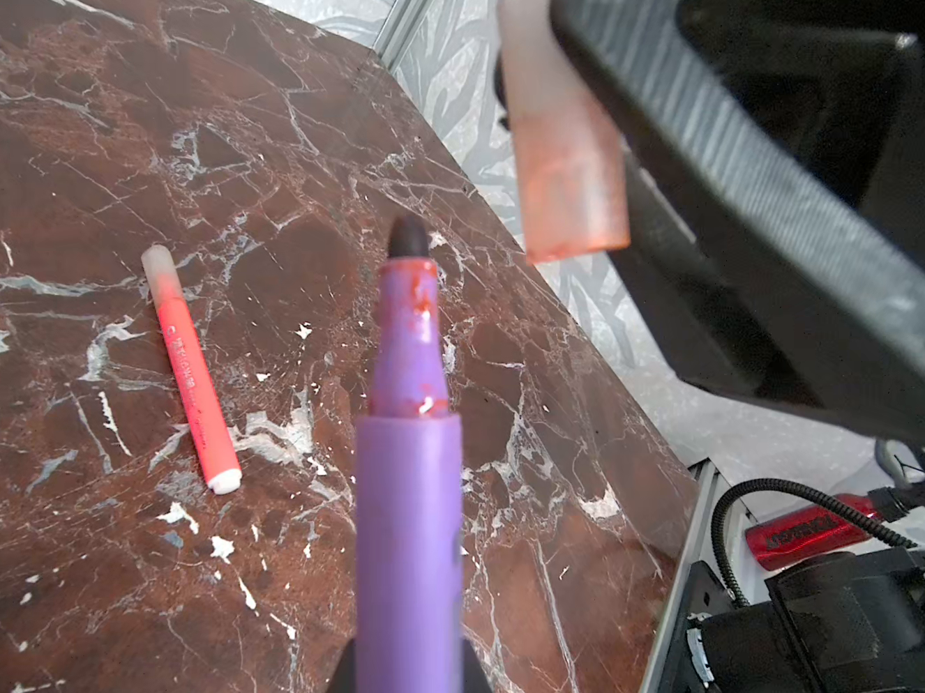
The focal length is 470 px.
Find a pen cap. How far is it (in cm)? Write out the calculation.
Location: (566, 162)
Opposite edges: (506, 126), (605, 110)
Apparent size = √((605 − 506)² + (126 − 110)²) = 100 px
Physical size ≈ 1.3 cm
Distance = focal length × physical size ÷ apparent size = 470 × 1.3 ÷ 100 = 6.1 cm
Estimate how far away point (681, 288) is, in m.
0.083
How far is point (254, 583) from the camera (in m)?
0.208
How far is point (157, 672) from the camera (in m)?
0.173
